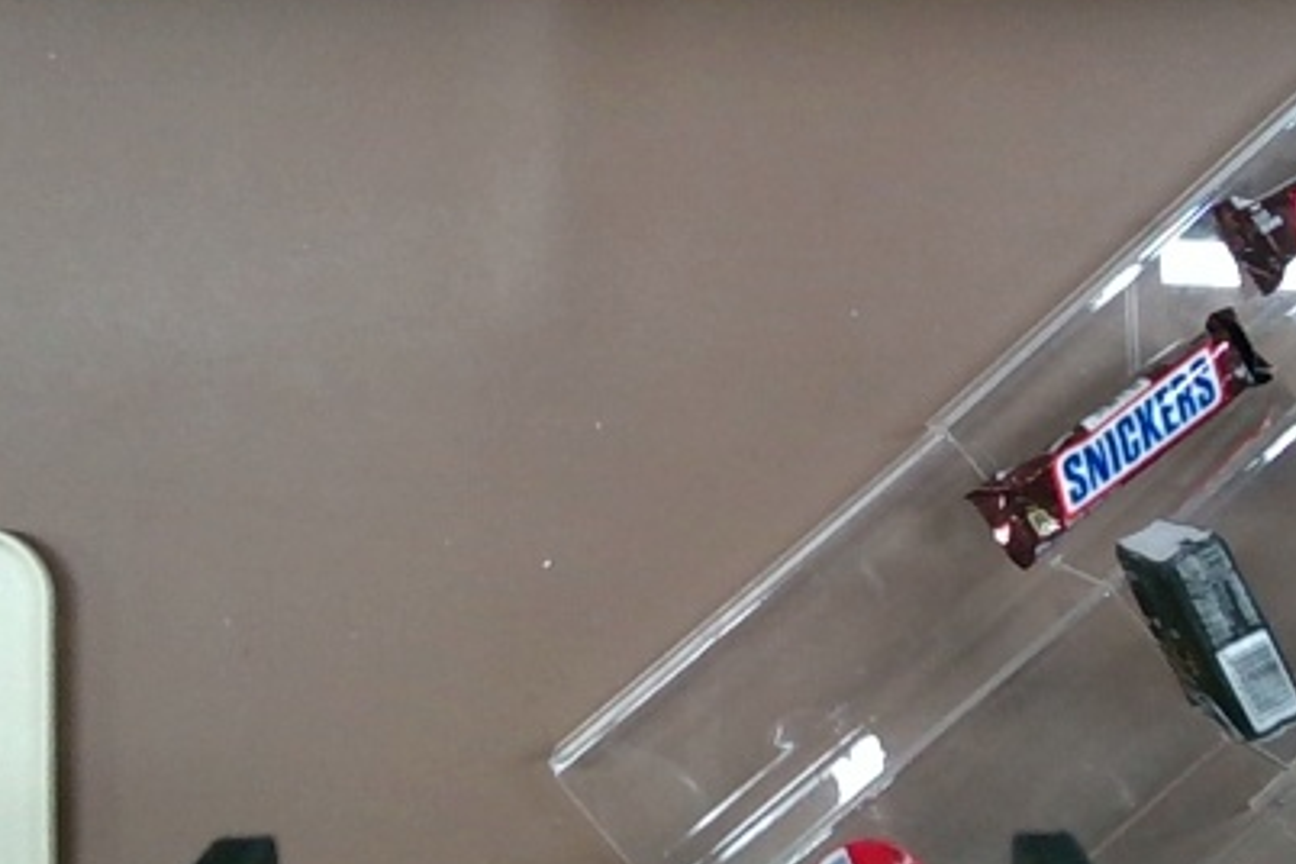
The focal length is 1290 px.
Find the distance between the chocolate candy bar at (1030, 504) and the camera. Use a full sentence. The chocolate candy bar at (1030, 504) lies at roughly 52cm from the camera.
